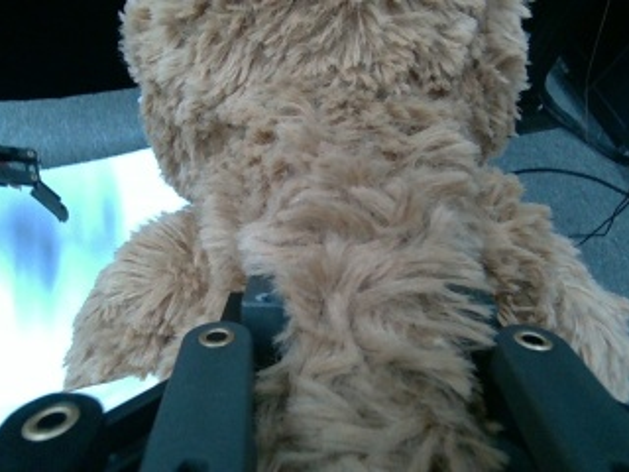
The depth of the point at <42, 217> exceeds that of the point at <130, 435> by 0.431 meters.
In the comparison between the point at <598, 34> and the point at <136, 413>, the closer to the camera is the point at <136, 413>.
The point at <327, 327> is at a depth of 0.076 meters.
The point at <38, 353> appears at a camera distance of 0.429 meters.
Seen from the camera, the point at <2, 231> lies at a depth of 0.486 meters.
